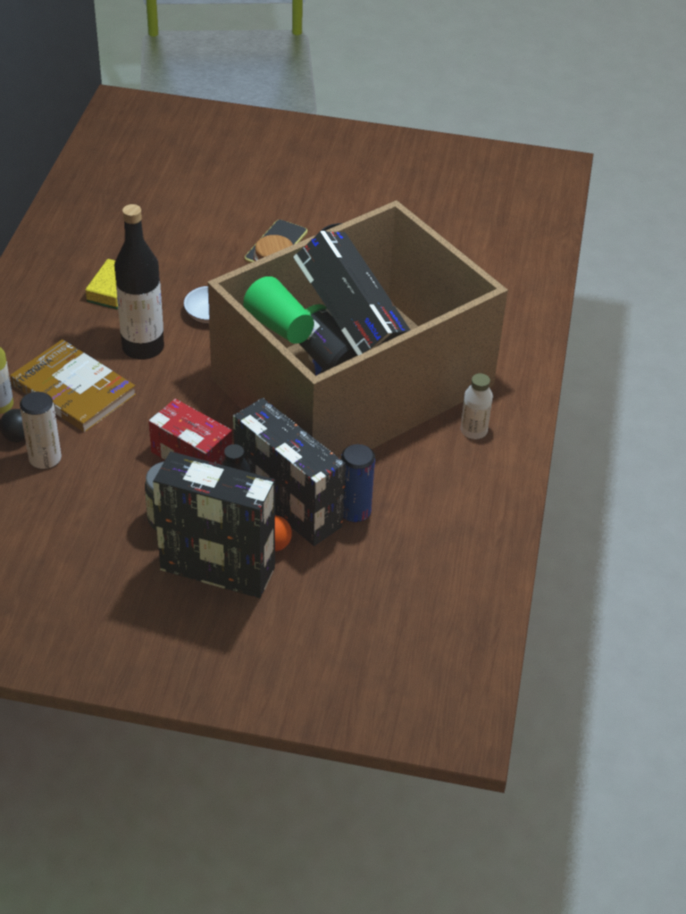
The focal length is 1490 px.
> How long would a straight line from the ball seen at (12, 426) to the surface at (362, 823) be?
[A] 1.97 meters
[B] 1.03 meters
B
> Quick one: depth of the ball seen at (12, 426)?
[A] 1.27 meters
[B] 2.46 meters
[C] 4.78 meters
B
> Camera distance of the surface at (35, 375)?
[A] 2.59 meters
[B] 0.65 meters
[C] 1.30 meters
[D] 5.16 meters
A
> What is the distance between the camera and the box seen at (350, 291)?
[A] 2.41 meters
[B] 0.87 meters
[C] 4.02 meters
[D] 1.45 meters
A
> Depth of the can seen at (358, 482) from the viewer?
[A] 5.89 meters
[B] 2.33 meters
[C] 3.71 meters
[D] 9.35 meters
B
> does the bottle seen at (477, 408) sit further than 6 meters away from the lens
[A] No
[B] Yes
A
